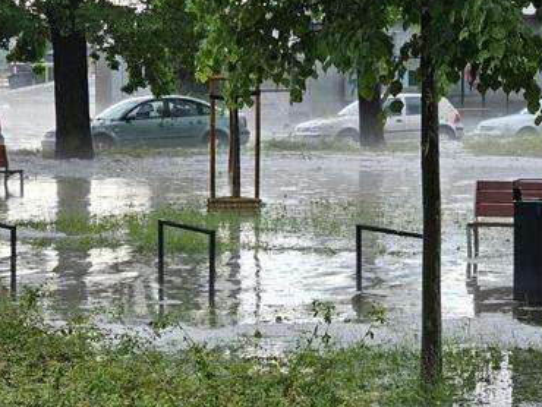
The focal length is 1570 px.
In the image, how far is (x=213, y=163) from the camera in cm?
2271

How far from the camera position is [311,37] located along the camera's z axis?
10.4 metres

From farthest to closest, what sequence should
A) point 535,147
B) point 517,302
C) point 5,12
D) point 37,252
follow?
point 535,147 → point 5,12 → point 37,252 → point 517,302

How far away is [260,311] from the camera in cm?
1392

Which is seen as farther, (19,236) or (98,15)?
(98,15)

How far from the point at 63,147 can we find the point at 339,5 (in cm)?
2463

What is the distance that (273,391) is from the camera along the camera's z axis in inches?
361

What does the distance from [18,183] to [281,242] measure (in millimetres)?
11133

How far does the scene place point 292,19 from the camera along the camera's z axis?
10416 mm

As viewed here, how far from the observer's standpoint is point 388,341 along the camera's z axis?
1215 cm

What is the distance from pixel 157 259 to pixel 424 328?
6.86m

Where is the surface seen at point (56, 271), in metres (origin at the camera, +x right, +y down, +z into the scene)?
(-2.28, 0.72, 16.74)

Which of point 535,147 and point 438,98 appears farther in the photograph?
point 535,147

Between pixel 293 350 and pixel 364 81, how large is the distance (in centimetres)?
233

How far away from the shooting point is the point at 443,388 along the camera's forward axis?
10.2 meters

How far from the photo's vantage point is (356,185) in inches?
1134

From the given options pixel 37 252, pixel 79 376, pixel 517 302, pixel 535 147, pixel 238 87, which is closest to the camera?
pixel 79 376

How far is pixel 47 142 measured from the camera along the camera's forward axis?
38212mm

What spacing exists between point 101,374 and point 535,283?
607 centimetres

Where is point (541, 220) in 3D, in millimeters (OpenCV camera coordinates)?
(2459, 153, 14222)

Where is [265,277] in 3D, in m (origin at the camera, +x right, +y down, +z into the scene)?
(-0.05, 0.76, 16.11)

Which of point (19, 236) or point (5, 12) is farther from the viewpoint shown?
point (5, 12)

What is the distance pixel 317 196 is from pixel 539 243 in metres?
11.9
